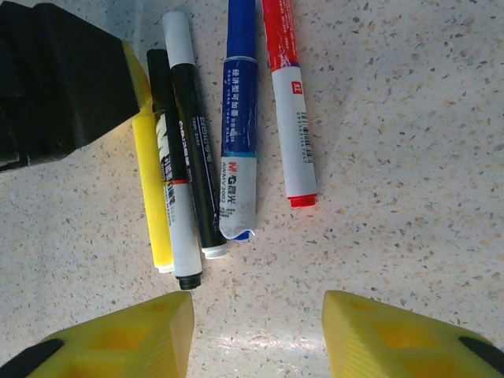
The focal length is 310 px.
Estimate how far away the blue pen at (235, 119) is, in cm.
16.4
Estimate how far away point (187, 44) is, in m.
0.179
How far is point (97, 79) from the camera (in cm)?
14.1
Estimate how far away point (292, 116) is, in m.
0.151
